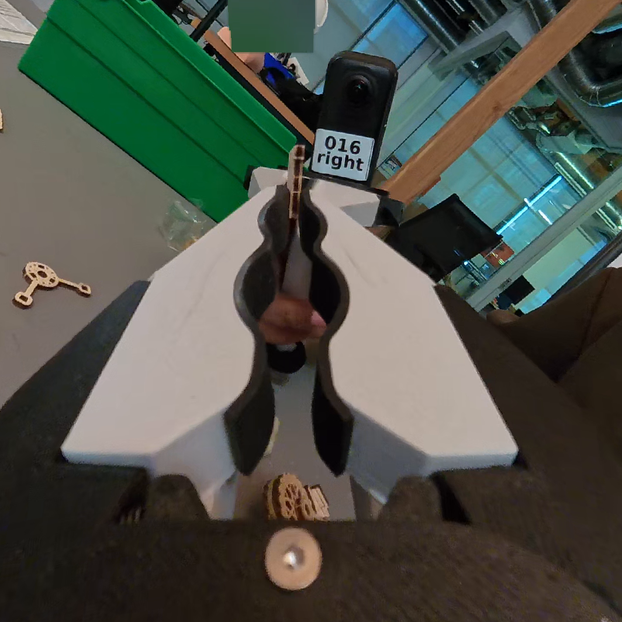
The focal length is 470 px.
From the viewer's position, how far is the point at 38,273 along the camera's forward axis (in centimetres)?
21.9

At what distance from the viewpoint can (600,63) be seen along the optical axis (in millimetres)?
3313

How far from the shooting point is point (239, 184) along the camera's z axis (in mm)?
434

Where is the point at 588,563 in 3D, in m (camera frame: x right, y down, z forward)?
(0.031, 0.027, 0.060)

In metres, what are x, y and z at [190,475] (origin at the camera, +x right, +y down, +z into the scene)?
(-0.017, 0.022, 0.070)

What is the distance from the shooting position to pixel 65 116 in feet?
1.184

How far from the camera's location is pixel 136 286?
94mm

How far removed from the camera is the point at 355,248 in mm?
105

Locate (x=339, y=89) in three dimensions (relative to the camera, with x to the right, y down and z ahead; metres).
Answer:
(0.019, -0.144, 0.281)

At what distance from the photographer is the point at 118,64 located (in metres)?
0.357

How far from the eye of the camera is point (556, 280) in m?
4.544

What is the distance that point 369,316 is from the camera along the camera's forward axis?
8.8 cm
